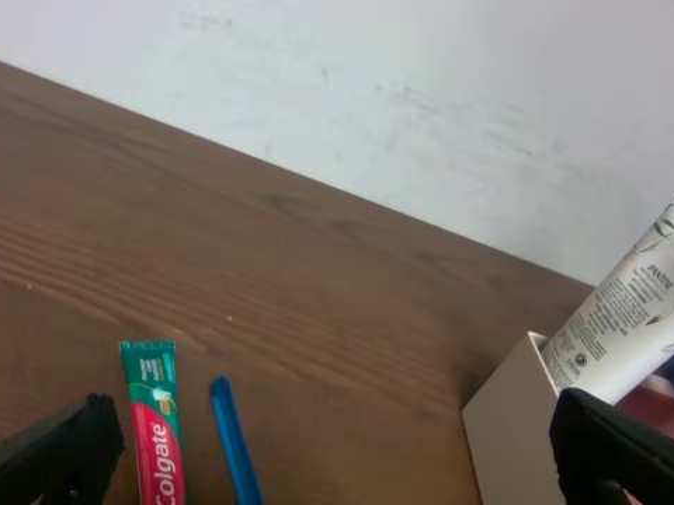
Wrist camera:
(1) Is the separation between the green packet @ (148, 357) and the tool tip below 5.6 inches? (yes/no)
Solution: No
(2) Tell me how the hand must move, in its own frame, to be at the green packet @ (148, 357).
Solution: Left 4.3 inches, then down 4.3 inches, then forward 6.1 inches
